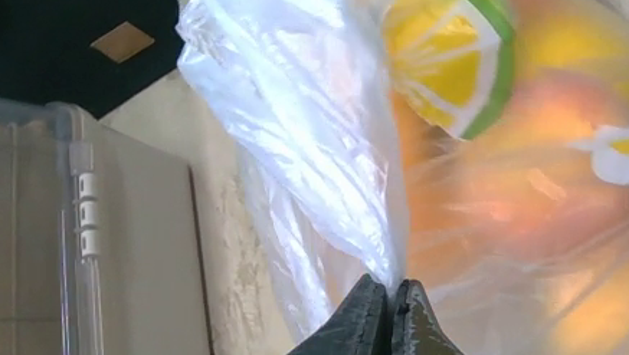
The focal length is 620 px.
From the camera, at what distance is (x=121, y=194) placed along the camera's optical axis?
46.1 centimetres

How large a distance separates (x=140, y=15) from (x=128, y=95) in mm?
88

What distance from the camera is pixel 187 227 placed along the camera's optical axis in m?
0.512

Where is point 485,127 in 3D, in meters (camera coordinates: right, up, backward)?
(0.063, 0.019, -0.221)

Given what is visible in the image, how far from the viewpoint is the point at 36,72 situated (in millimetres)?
618

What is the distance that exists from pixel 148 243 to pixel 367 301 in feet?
1.196

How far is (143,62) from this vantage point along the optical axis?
609 mm

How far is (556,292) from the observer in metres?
0.213

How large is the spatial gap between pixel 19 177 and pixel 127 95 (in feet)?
0.722

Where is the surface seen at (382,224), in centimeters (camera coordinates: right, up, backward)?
(1.6, -1.1, -14.6)

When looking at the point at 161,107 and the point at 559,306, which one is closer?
the point at 559,306

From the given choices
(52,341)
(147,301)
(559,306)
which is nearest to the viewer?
(559,306)

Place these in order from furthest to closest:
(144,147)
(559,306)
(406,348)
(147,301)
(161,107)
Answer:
(161,107) → (144,147) → (147,301) → (559,306) → (406,348)

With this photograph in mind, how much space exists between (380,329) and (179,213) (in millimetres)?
408

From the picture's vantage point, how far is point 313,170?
0.162 metres

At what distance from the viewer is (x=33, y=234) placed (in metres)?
0.413

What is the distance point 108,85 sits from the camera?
0.634m

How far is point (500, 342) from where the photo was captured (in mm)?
212

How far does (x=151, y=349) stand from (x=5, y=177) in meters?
0.141

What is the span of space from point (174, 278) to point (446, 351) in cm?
40.3

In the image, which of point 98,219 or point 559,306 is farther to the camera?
point 98,219

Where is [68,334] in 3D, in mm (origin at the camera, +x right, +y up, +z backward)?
(-143, -94, -396)
